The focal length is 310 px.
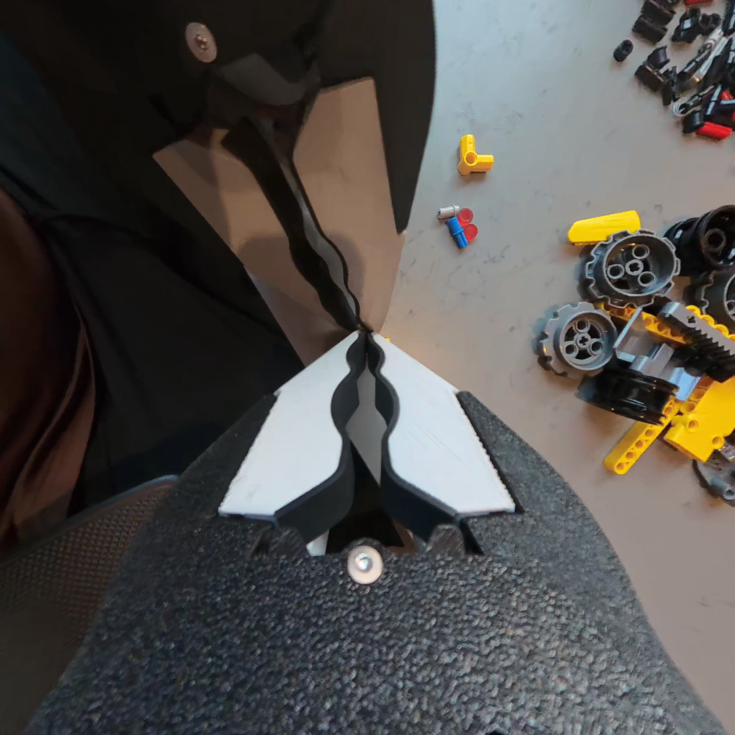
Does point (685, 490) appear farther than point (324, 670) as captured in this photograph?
Yes

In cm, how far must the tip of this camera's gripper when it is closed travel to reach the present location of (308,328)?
3.4

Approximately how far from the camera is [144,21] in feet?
0.201

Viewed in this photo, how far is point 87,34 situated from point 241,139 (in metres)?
0.032

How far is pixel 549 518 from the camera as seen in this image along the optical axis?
0.063 metres

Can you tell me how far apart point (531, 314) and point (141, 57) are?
176 mm

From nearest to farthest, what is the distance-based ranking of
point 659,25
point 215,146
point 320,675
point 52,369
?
point 320,675 < point 215,146 < point 659,25 < point 52,369

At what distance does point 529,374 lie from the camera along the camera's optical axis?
171 millimetres

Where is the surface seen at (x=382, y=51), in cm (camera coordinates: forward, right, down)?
(6.6, 0.3, -6.8)

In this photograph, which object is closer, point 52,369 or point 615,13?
point 615,13

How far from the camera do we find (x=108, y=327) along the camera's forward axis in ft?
0.802

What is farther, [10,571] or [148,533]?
[10,571]

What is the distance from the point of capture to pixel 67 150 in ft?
0.829

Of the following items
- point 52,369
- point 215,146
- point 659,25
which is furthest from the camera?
point 52,369

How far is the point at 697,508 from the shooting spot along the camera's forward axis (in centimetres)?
18.1

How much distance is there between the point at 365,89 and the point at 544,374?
157 mm

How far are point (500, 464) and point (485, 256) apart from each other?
128mm

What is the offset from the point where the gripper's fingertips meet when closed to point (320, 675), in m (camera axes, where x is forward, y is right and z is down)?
(-0.112, -0.006, 0.054)

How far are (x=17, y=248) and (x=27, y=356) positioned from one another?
76 mm

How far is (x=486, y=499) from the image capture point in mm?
67

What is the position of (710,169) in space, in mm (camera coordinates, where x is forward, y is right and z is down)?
(168, 187, -108)

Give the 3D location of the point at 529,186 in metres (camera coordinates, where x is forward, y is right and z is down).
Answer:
(0.164, 0.086, -0.097)

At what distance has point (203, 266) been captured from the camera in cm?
30.7

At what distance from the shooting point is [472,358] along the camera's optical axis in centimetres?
16.9

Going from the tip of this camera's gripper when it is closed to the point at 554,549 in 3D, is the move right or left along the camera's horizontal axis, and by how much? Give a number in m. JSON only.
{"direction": "right", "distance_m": 0.036}

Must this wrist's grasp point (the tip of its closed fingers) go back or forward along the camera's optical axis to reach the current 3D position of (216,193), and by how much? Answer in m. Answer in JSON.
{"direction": "back", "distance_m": 0.060}

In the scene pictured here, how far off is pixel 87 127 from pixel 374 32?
75mm
